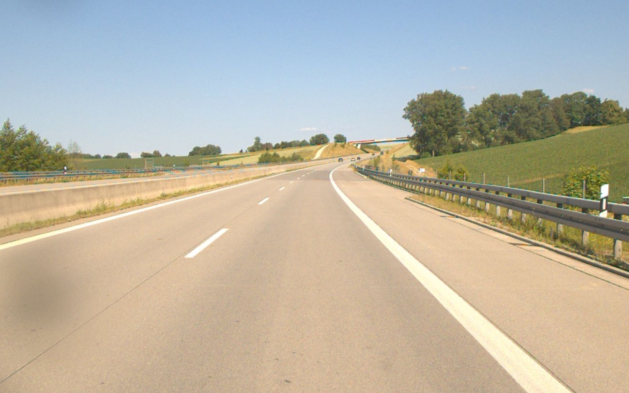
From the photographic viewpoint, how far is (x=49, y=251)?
13657 mm

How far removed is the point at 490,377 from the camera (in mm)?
5793

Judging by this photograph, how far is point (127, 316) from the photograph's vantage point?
806 cm

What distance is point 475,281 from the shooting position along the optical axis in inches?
414

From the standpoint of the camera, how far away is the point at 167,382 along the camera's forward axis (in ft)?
18.4

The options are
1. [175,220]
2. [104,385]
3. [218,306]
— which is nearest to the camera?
[104,385]

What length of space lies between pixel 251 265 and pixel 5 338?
534cm

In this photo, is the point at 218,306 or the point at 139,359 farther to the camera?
the point at 218,306

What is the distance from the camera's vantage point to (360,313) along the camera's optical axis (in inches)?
326

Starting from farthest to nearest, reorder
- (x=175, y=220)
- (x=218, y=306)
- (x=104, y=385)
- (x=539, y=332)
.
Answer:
(x=175, y=220) > (x=218, y=306) > (x=539, y=332) > (x=104, y=385)

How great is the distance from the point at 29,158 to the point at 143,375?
69105mm

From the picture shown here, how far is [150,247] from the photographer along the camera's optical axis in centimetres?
1457

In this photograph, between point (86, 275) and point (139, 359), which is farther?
point (86, 275)

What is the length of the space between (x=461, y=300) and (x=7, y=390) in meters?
5.29

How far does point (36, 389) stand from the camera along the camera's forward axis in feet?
17.6

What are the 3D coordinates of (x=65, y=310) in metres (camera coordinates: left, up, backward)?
(2.57, -1.13, -8.17)

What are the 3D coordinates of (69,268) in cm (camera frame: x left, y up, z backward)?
(359, -100, -1158)

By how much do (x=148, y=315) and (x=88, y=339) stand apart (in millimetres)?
1206

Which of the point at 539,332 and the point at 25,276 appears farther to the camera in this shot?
the point at 25,276

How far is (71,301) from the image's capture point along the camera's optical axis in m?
8.85

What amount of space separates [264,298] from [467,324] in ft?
8.32

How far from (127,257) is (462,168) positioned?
180 feet

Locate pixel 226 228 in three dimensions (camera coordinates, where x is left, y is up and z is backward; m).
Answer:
(2.10, -0.73, -18.81)
